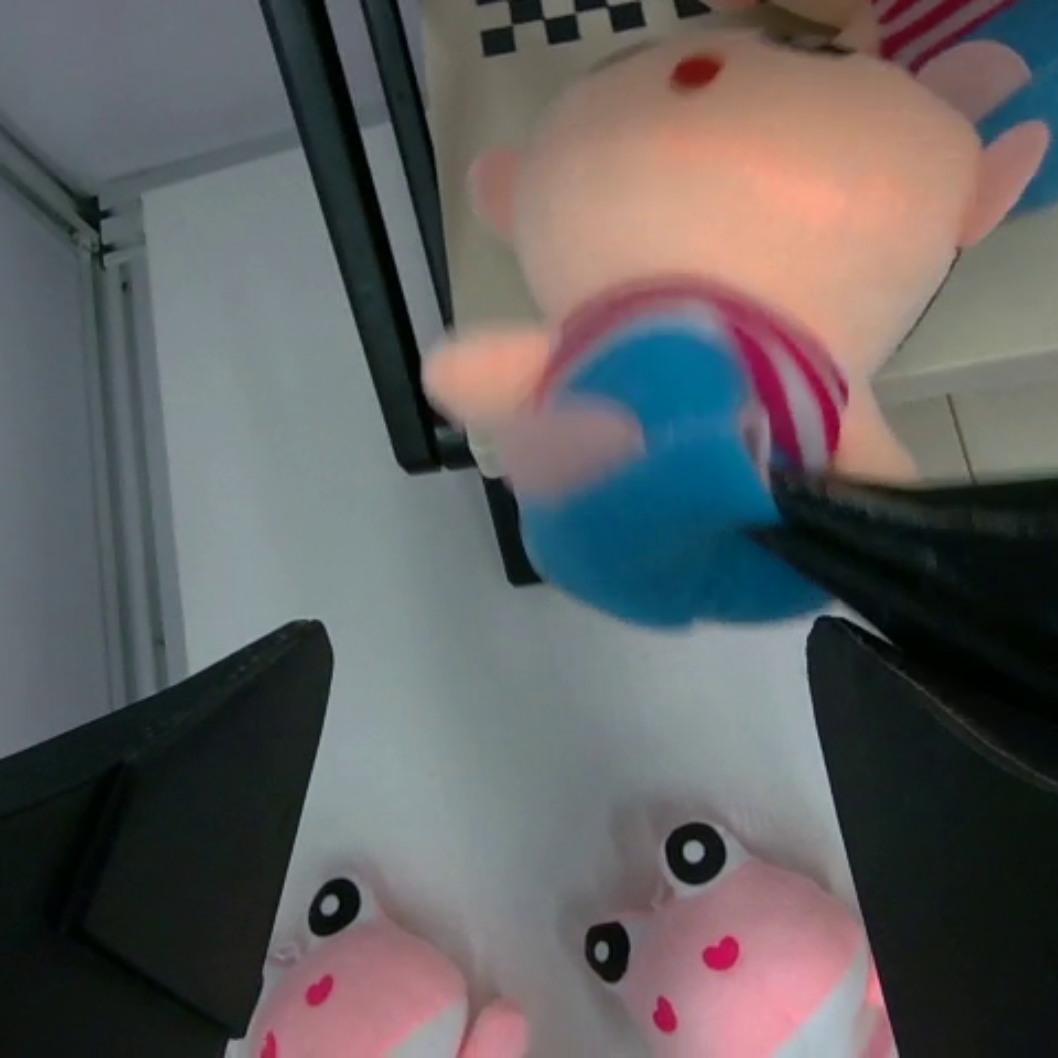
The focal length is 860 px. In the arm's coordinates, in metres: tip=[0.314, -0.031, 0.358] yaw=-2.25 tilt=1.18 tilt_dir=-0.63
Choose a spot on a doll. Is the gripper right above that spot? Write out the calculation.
Doll: at (369, 992)
Going straight down, the gripper lands at: (649, 751)
Offset right in the image: about -0.128 m
Offset up in the image: about -0.109 m
Image right, in the arm's axes = (cos(yaw), sin(yaw)) = (cos(-2.25), sin(-2.25)) = (-0.628, -0.778)
Image up, in the arm's axes = (-sin(yaw), cos(yaw)) = (0.778, -0.628)
Move = offset right * image right + offset up * image up = -0.128 * (-0.628, -0.778) + (-0.109) * (0.778, -0.628) = (-0.004, 0.168) m
Goal = tip + move = (0.314, -0.031) + (-0.004, 0.168) = (0.310, 0.137) m
Distance to move = sqrt((-0.004)^2 + 0.168^2) = 0.168 m
Lined up (within 0.02 m)? 0.168 >= 0.02, so no
